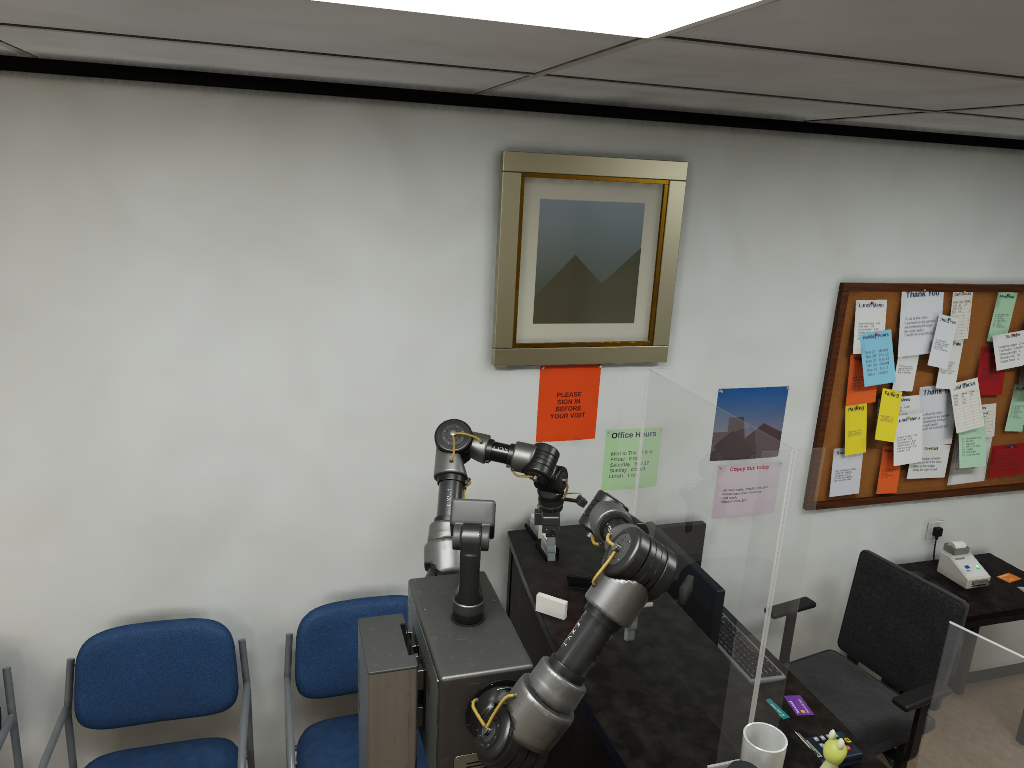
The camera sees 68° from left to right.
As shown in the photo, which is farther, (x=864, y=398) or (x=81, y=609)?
(x=864, y=398)

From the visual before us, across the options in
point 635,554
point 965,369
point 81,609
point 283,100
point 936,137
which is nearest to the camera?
point 635,554

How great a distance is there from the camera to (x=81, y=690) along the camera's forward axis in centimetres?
221.5

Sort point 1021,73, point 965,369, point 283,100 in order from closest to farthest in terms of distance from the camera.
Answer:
point 1021,73 → point 283,100 → point 965,369

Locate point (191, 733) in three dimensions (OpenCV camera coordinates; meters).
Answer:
(-1.060, 1.156, 2.507)

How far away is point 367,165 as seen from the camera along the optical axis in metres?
2.19

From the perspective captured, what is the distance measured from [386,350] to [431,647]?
1127 millimetres

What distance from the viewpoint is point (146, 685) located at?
2.28 metres

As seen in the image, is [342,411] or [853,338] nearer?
[342,411]

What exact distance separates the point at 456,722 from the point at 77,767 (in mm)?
1619

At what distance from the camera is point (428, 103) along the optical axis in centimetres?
217.7

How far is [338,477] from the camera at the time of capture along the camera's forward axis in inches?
95.08

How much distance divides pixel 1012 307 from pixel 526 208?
2.08 meters

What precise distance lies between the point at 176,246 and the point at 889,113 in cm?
205.4

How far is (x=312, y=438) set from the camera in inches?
92.75

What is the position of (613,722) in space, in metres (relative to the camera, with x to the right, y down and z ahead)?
(0.231, 0.771, 1.725)

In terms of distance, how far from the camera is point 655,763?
1.61m

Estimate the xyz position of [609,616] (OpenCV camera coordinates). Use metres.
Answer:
(0.163, 0.389, 1.268)

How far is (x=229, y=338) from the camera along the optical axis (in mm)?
2204

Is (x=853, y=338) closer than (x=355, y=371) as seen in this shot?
No

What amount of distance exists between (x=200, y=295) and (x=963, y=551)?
306.6 centimetres

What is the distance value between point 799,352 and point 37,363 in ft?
8.12

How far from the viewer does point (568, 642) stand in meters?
1.30
